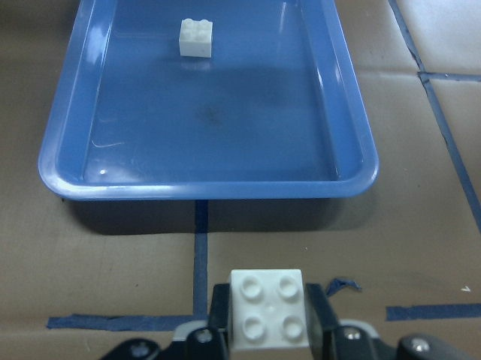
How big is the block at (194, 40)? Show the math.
Real size ≈ 3.7 cm
Edges: (194, 56), (196, 21)
Apparent size = √((196 - 194)² + (56 - 21)²) = 35 px
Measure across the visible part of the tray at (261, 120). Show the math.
Real size ≈ 26.2 cm
Edges: (54, 100), (361, 100)
Apparent size = 361 - 54 = 307 px
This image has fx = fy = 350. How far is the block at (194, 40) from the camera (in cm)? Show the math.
Distance from the camera = focal length · real size / apparent size = 350 · 3.7 / 35 = 37.0 cm
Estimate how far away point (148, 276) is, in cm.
25.4
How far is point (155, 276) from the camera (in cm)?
25.5
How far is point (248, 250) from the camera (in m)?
0.270
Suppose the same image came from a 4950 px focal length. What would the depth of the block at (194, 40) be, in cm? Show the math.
Distance from the camera = focal length · real size / apparent size = 4950 · 3.7 / 35 = 523.3 cm
